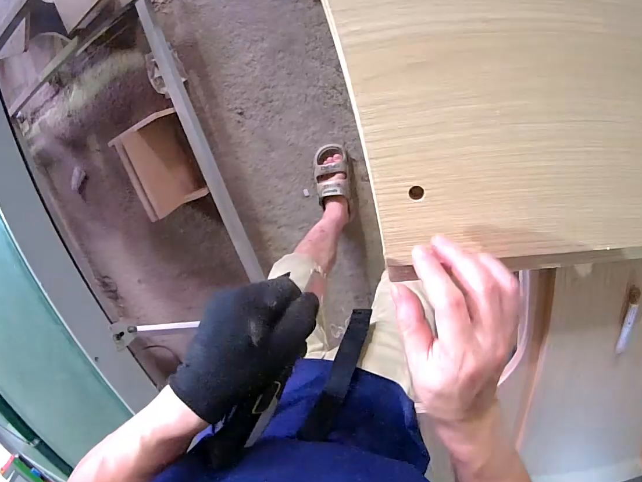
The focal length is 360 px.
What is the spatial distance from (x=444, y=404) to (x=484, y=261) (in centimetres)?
10.6

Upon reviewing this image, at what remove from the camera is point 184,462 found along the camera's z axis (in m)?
0.246

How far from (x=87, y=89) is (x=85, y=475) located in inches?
57.43

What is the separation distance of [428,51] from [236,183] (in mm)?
1139

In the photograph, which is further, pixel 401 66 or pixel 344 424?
pixel 344 424

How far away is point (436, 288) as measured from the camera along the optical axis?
226mm

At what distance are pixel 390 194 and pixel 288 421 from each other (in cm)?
28.6

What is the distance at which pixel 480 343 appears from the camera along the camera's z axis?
0.216 meters

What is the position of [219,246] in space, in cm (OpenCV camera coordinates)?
(-40.7, 2.1, 140.3)

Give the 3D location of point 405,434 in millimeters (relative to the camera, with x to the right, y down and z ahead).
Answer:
(112, 239, 395)

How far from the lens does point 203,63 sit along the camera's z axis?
41.69 inches

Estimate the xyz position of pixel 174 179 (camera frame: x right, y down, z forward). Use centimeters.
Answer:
(-46.7, -20.4, 108.0)

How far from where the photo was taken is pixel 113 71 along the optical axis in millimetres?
1102

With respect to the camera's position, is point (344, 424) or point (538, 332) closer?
point (538, 332)

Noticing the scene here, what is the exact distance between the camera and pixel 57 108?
1.203 m

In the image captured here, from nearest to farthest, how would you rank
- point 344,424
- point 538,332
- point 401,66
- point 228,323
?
point 401,66 → point 228,323 → point 538,332 → point 344,424

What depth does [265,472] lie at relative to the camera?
252 millimetres

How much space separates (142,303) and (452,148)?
1790 mm

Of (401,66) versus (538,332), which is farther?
(538,332)

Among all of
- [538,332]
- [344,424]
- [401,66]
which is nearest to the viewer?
[401,66]

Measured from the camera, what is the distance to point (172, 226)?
1432 mm

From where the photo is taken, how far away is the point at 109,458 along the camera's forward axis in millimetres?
225

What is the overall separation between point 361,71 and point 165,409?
0.288 m
